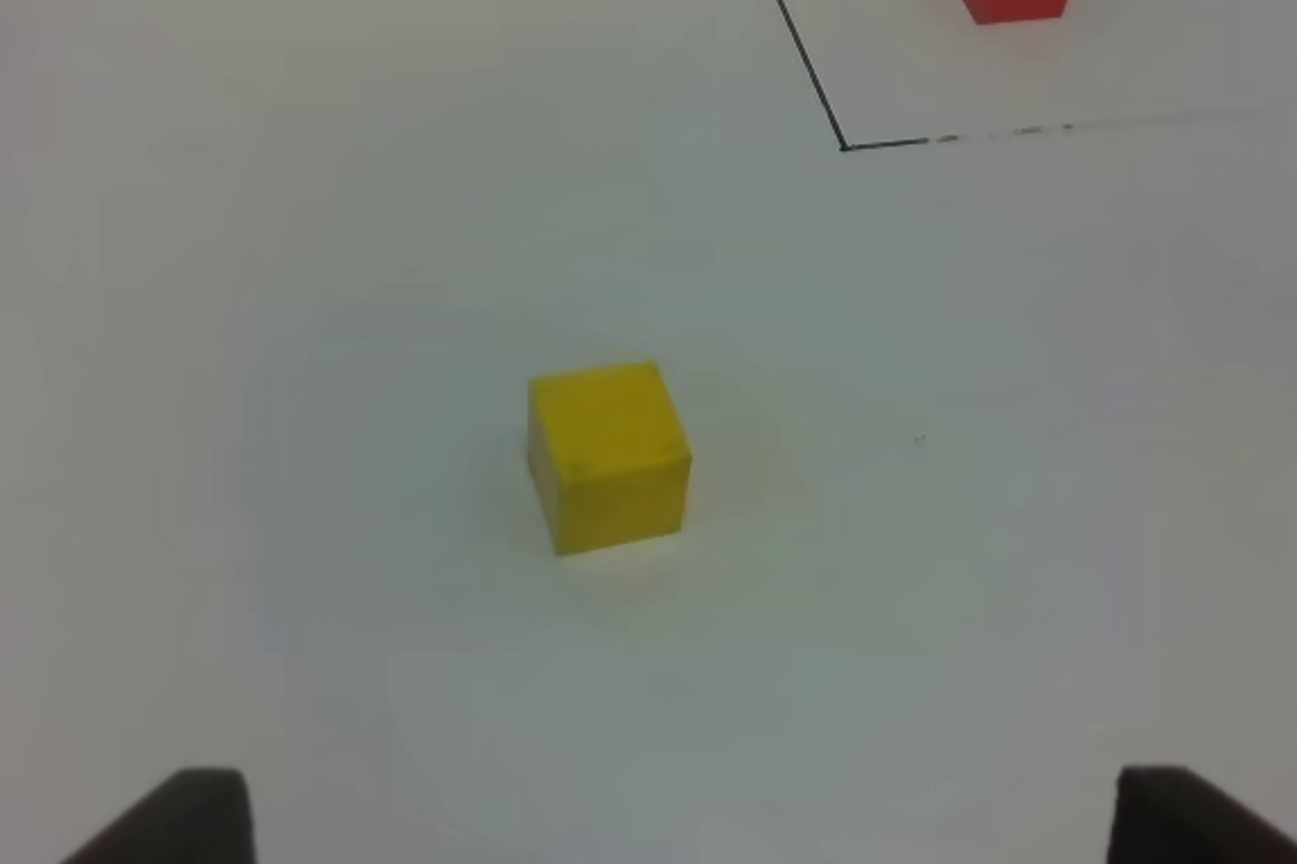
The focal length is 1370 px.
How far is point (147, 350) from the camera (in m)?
0.461
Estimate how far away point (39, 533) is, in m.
0.415
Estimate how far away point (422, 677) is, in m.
0.391
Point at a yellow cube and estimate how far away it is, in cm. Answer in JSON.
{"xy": [607, 436], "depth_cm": 39.6}
